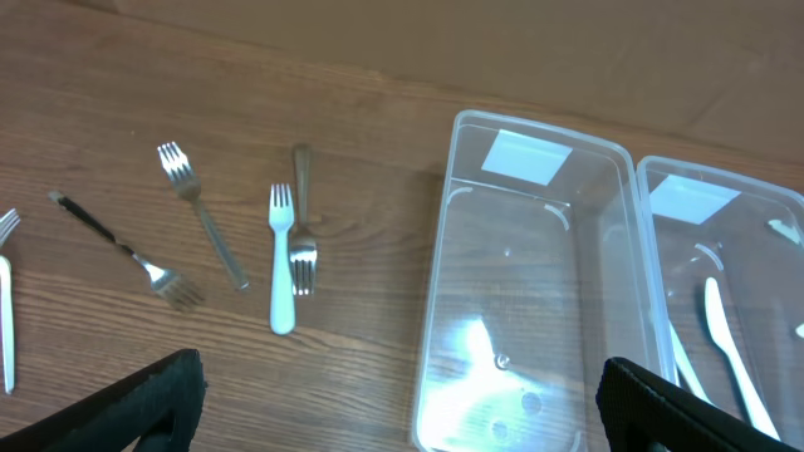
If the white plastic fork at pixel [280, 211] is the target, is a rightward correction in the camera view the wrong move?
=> Yes.
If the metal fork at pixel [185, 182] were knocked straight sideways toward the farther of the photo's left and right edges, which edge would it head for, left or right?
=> Right.
